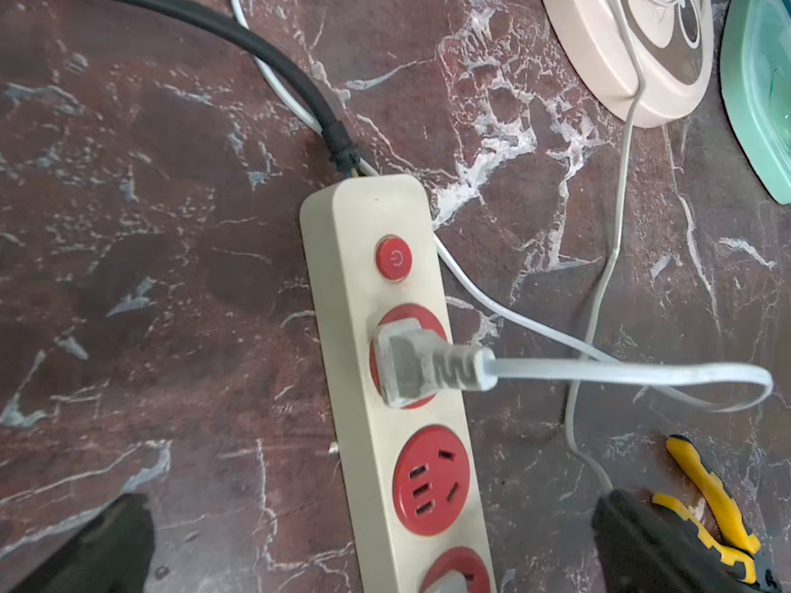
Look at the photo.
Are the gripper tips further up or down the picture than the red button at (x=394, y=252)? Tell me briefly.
In the picture, the gripper tips appear further down.

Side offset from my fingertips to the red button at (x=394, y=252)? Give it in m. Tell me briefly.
0.009 m right, roughly.

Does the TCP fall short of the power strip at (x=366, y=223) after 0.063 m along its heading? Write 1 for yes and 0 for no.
1

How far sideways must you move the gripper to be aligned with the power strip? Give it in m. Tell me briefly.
My estimate is 0.002 m left.

